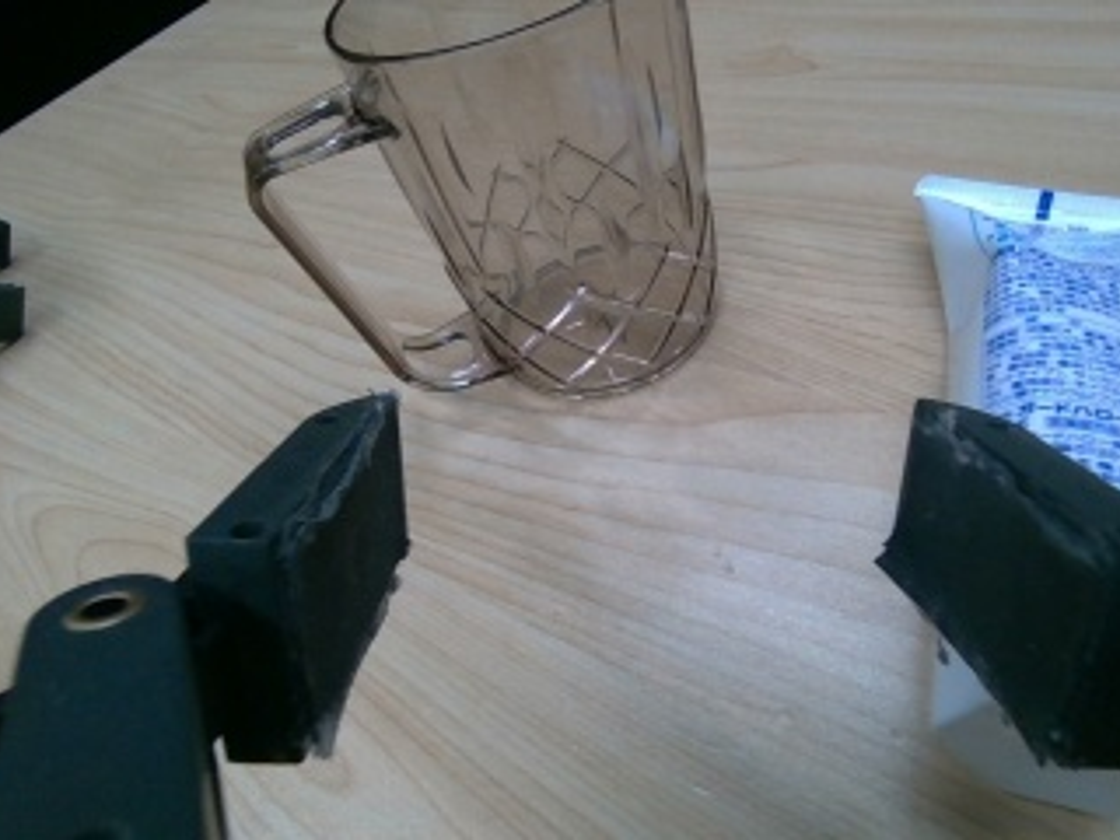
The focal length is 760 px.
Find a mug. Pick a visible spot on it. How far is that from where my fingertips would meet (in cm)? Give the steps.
Where the fingertips would meet: at (650, 464), depth ≈ 11.2 cm
Mug: at (523, 99), depth ≈ 14.1 cm
Ahead = object depth - fingertip depth = 14.1 - 11.2 = 2.9 cm
Right of the fingertips ≈ -2.1 cm
Down from the fingertips ≈ -6.6 cm
Distance = sqrt(ahead^2 + right^2 + down^2) = sqrt(2.9^2 + (-2.1)^2 + (-6.6)^2) = 7.5 cm
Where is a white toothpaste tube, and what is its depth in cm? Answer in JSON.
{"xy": [1051, 257], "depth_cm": 16.1}
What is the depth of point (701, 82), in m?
0.31
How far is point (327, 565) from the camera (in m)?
0.07
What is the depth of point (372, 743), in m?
0.16
